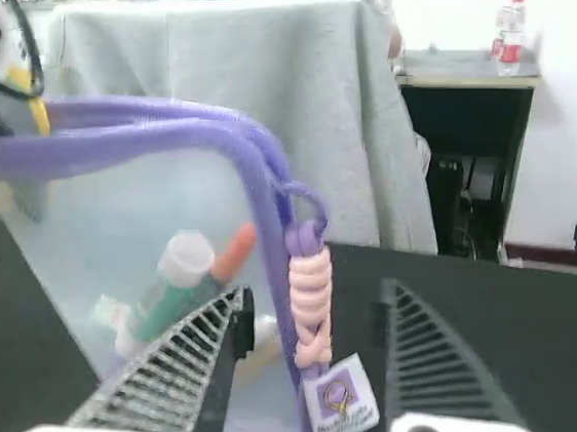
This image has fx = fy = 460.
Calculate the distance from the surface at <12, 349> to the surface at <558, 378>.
40 cm
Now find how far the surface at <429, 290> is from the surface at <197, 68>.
39 cm
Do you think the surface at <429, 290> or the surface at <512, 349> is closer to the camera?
The surface at <512, 349>
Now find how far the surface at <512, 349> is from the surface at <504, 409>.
28 cm
